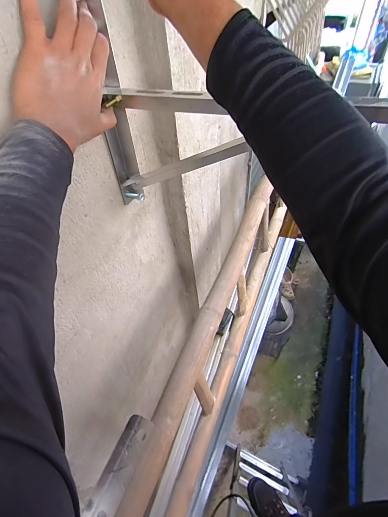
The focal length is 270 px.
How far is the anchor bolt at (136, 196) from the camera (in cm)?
50.9
